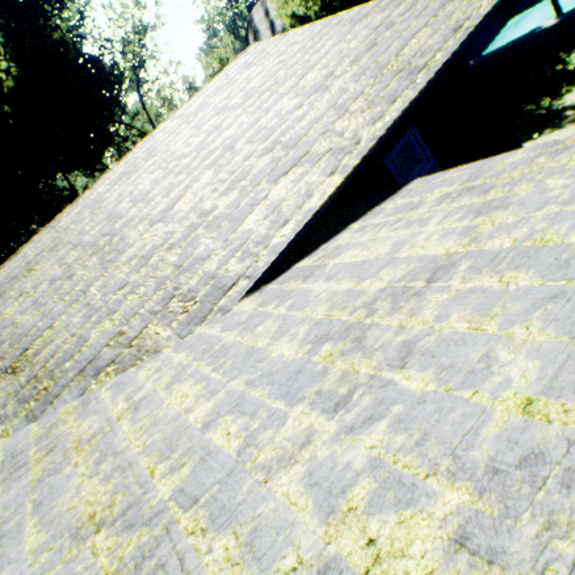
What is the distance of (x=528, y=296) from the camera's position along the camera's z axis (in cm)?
201

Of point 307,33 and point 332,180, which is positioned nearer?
point 332,180

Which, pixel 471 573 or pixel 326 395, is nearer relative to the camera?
pixel 471 573

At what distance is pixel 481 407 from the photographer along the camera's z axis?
61.5 inches

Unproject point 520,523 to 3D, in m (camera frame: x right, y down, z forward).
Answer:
(0.62, 0.63, 1.15)

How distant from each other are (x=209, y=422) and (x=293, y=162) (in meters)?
4.27

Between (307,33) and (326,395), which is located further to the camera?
(307,33)

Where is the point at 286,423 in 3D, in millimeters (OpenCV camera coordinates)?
(-10, 674, 2061)

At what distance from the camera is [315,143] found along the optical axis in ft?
19.5

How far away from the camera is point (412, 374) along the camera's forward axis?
75.4 inches

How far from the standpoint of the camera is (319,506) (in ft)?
4.98

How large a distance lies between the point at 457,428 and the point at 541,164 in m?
2.66

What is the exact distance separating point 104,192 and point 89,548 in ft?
28.5

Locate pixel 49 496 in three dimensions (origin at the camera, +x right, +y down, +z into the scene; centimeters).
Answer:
(-160, 140, 265)

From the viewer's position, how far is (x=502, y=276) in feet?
7.43

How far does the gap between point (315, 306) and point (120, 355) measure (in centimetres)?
255

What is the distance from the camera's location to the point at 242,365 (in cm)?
292

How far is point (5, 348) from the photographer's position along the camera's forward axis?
6021mm

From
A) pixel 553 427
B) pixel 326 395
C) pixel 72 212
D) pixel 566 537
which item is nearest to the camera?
pixel 566 537

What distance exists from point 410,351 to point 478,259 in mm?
842

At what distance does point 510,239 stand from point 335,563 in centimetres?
206

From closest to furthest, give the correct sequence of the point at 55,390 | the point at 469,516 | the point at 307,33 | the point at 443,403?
the point at 469,516, the point at 443,403, the point at 55,390, the point at 307,33

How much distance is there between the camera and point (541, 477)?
1235mm
